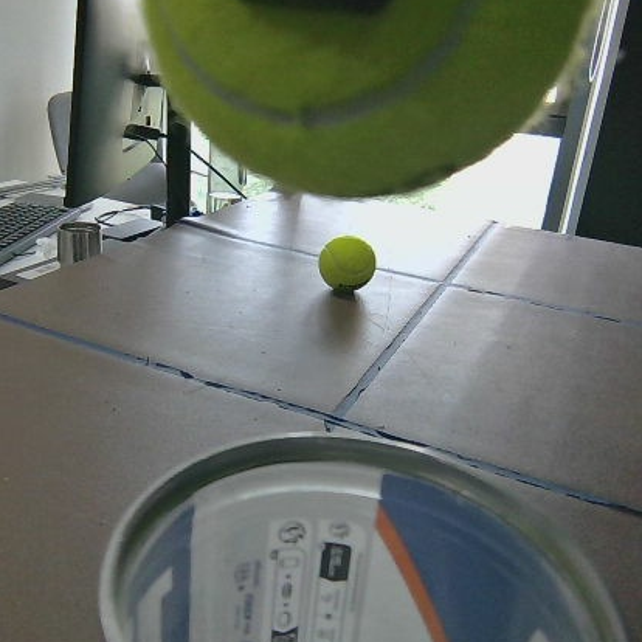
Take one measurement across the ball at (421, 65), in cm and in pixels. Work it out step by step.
Real span ≈ 6.8 cm
Endpoints: (157, 65), (568, 65)
Apparent span = 568 - 157 = 411 px
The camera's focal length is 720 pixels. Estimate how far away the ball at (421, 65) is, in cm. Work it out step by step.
Depth = focal length * real span / apparent span = 720 * 6.8 / 411 = 11.9 cm
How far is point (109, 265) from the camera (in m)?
0.876
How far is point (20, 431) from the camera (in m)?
0.520
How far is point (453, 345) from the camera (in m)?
0.733
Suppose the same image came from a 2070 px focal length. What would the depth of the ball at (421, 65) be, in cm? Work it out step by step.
Depth = focal length * real span / apparent span = 2070 * 6.8 / 411 = 34.2 cm
